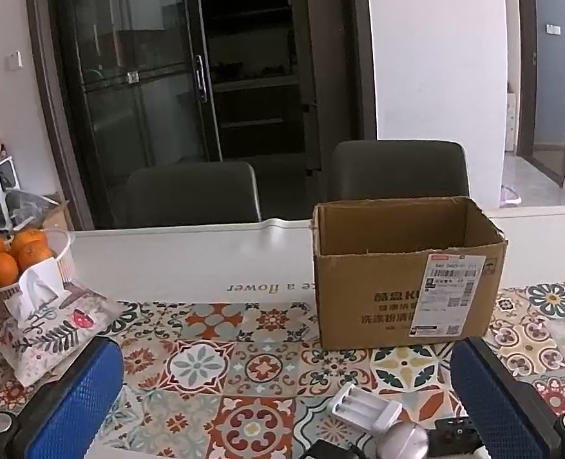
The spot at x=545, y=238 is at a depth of 0.7 metres.
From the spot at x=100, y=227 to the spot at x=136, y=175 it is 1.3 metres.
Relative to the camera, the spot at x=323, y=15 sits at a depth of 1.6 metres.
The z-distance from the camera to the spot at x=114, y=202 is 2.1 metres.
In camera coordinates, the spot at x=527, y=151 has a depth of 3.4 metres.
